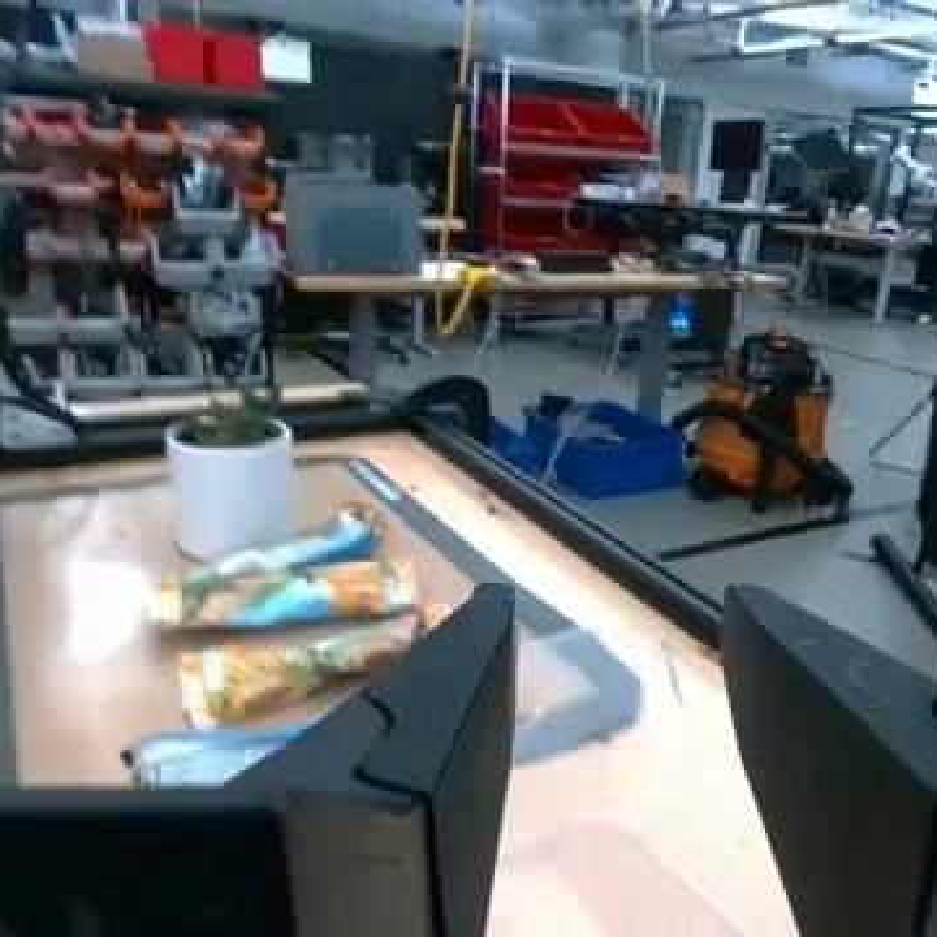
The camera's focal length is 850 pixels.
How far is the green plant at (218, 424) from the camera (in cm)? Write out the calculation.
Actual size ≈ 5.9 cm
Edges: (180, 434), (273, 410)
Size in pixels = √((273 - 180)² + (434 - 410)²) = 96 px
Depth = focal length × actual size / size in pixels = 850 × 5.9 / 96 = 52.2 cm
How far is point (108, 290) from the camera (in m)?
2.110
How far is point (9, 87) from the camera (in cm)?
186.9
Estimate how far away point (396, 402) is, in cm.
79.3
